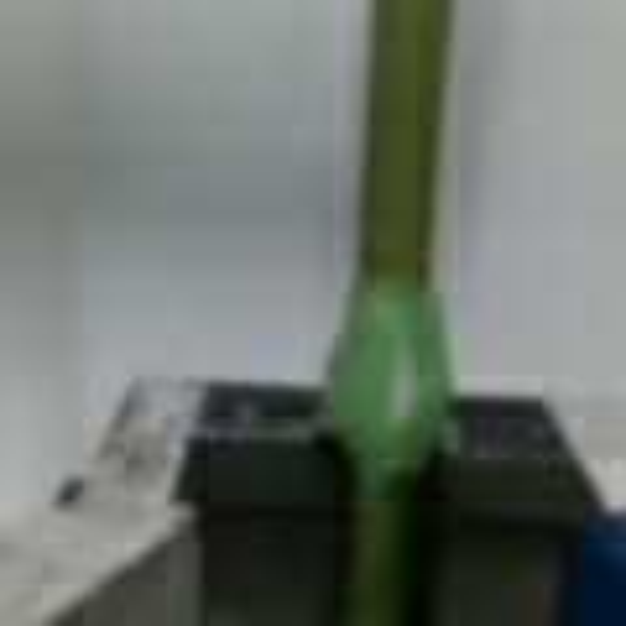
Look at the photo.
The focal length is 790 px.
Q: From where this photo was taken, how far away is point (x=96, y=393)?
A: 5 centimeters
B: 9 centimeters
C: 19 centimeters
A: C: 19 centimeters
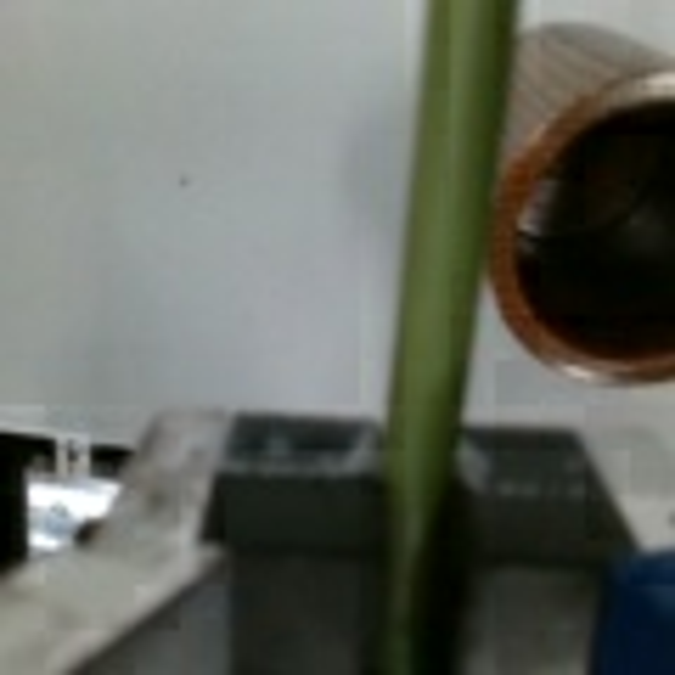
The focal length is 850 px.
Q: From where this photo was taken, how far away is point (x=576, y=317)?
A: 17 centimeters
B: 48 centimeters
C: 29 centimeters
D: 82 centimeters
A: C: 29 centimeters
